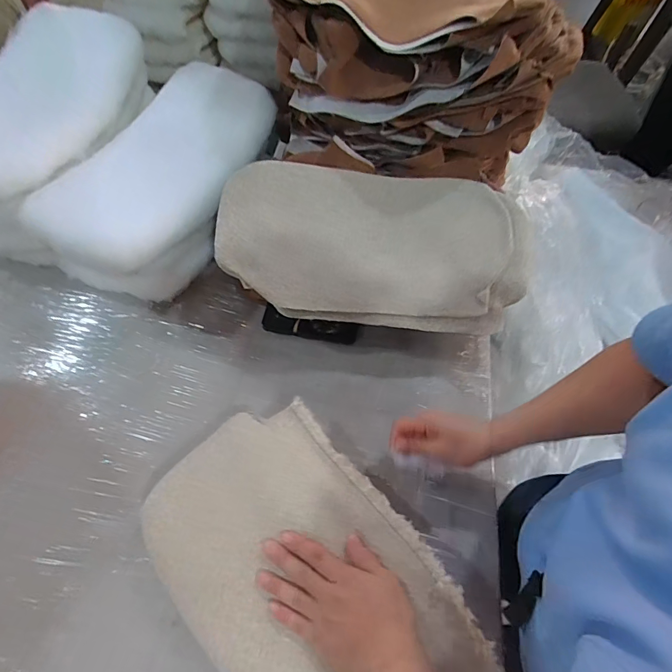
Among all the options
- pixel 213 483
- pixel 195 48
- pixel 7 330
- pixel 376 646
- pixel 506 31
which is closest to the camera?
pixel 376 646

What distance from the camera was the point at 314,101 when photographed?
64.8 centimetres

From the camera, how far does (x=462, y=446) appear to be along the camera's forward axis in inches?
20.07

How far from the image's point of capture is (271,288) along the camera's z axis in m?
0.60

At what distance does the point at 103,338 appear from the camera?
68.5 centimetres

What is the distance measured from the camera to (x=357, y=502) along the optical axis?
1.672 ft

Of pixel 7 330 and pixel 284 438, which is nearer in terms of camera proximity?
pixel 284 438

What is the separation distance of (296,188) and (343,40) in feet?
0.72

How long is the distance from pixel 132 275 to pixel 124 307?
0.08 m

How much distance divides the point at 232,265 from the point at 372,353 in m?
0.27

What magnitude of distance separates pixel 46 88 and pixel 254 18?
41.8 centimetres

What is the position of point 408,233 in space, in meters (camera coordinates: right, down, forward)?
(0.119, -0.168, 0.654)

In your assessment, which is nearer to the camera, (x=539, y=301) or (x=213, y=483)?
(x=213, y=483)

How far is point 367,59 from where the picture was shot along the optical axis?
625 mm

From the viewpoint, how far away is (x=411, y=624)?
42.7 centimetres

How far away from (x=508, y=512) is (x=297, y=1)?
829 millimetres

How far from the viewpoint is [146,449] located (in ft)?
1.97

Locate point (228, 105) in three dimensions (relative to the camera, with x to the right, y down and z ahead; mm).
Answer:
(-188, -402, 694)

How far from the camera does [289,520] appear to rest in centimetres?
49.8

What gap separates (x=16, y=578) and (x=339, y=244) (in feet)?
2.12

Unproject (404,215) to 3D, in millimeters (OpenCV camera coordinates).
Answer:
(114, -202, 665)

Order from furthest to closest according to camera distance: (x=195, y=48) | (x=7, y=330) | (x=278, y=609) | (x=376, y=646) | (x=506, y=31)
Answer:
(x=195, y=48) > (x=7, y=330) > (x=506, y=31) > (x=278, y=609) > (x=376, y=646)

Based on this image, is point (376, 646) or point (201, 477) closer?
point (376, 646)
